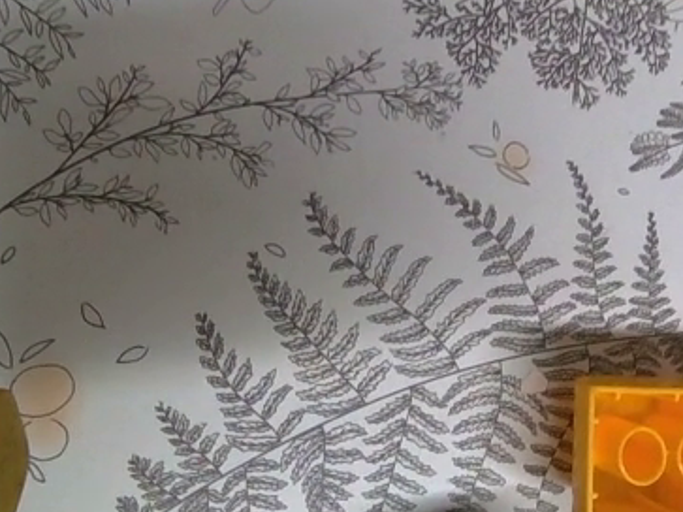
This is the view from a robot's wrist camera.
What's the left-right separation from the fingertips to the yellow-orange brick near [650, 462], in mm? Roughly 67 mm right for the yellow-orange brick near [650, 462].
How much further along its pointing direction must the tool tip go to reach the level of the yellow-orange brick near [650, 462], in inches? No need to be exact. About 2 in, forward only.
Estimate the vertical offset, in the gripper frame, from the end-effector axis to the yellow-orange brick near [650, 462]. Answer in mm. The up/down move of the end effector in its own frame that lines it up with the yellow-orange brick near [650, 462] is 68 mm down.
